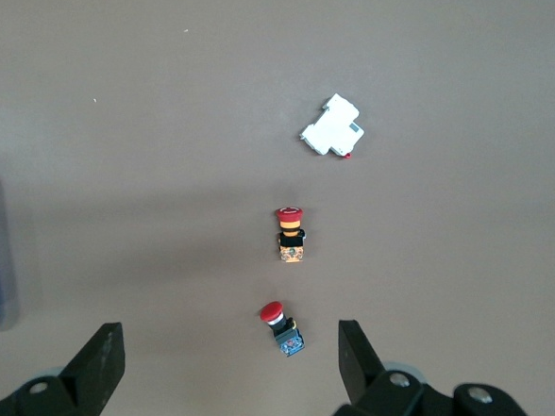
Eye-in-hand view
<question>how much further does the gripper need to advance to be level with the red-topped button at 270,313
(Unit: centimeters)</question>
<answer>36.9 centimeters</answer>
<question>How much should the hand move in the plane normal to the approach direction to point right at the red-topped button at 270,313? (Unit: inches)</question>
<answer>1.5 inches to the right, 6.4 inches down</answer>
